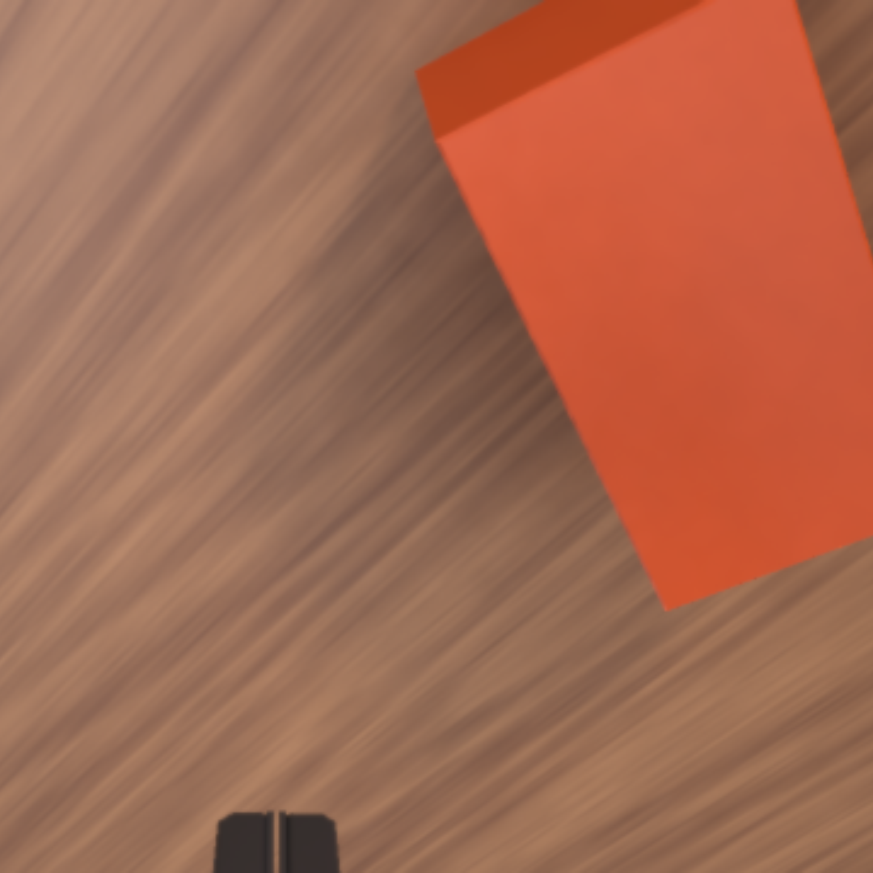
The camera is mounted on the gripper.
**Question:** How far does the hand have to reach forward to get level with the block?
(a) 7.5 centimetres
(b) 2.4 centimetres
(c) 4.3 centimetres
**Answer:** c

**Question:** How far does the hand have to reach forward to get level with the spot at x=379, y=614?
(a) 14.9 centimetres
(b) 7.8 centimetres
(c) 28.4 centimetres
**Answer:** b

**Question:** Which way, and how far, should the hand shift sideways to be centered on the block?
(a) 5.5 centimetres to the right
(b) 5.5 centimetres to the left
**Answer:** a

